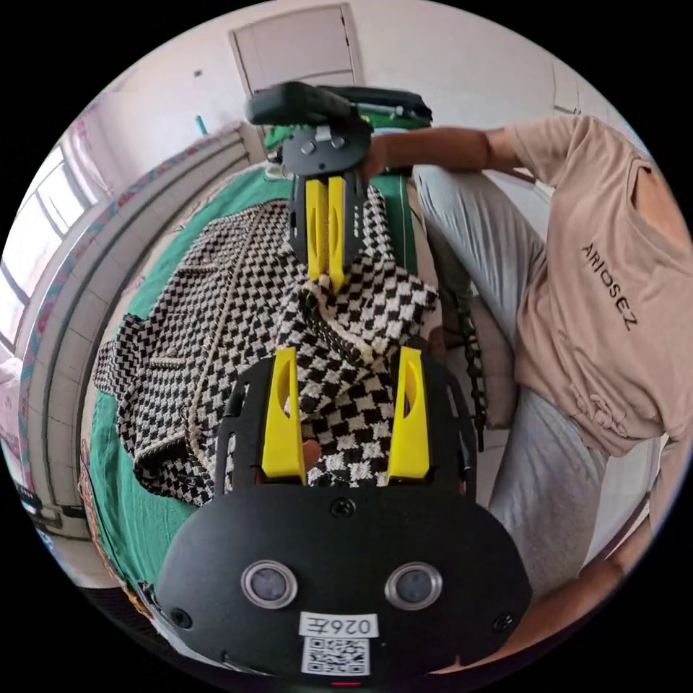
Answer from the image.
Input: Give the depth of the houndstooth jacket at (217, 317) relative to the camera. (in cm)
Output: 37.6 centimeters.
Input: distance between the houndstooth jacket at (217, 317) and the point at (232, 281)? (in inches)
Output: 3.4 inches.
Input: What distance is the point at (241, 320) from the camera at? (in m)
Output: 0.353 meters.
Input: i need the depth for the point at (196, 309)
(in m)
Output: 0.399 meters.
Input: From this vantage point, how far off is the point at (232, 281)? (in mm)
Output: 387 millimeters.
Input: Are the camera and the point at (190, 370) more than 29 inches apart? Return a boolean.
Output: False
